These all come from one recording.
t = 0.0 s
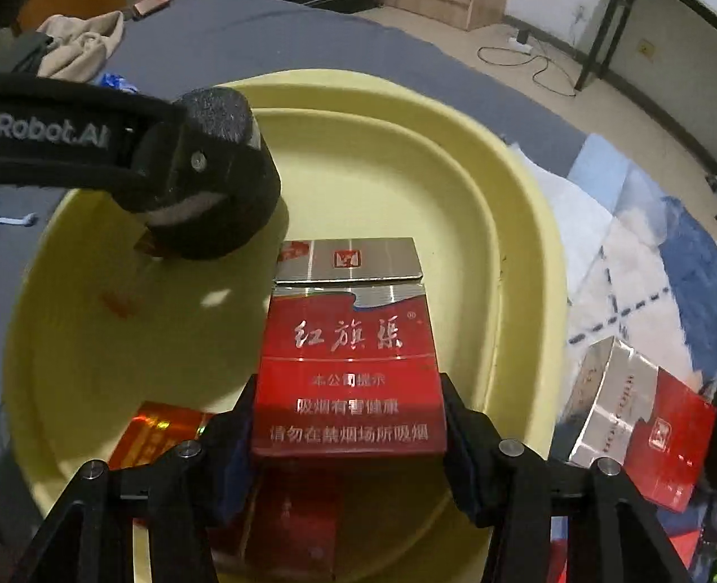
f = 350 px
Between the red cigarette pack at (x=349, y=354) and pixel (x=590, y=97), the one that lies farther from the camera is pixel (x=590, y=97).
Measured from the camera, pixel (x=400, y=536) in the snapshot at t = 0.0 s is 9.9 cm away.
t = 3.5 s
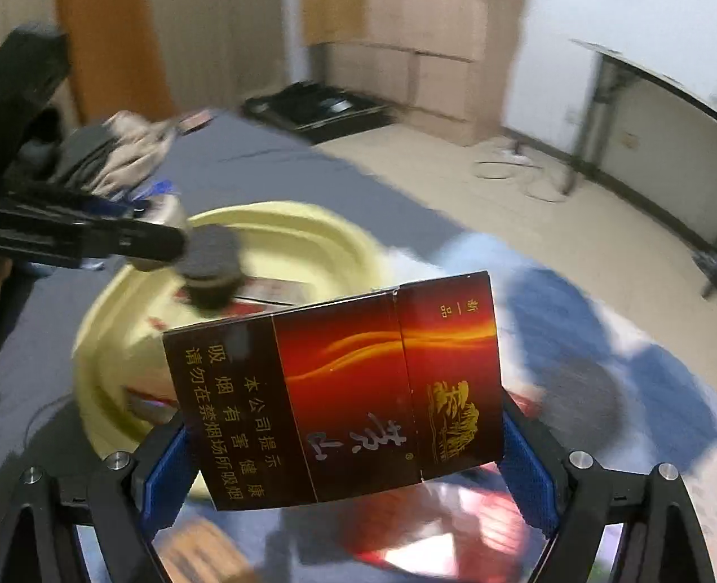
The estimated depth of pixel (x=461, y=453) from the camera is 8.8 cm.
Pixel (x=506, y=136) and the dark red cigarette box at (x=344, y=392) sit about 216.3 cm from each other.
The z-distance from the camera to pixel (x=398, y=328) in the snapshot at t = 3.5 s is 8.6 cm.
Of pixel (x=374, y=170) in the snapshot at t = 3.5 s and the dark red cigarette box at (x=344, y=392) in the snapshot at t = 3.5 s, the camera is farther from pixel (x=374, y=170) in the snapshot at t = 3.5 s.
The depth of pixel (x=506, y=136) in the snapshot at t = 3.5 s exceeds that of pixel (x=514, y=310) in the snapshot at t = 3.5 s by 150.9 cm.
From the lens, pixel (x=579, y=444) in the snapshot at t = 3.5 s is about 20.6 cm away.
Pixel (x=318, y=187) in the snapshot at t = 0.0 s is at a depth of 19.2 cm.
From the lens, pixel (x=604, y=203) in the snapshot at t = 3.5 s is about 137.1 cm away.
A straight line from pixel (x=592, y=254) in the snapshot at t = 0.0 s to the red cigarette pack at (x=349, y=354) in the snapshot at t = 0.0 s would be 21.8 cm long.
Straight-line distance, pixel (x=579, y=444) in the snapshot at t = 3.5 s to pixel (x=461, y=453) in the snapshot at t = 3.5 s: 19.4 cm.
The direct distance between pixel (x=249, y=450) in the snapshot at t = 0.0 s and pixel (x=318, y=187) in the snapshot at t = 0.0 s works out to 14.9 cm.
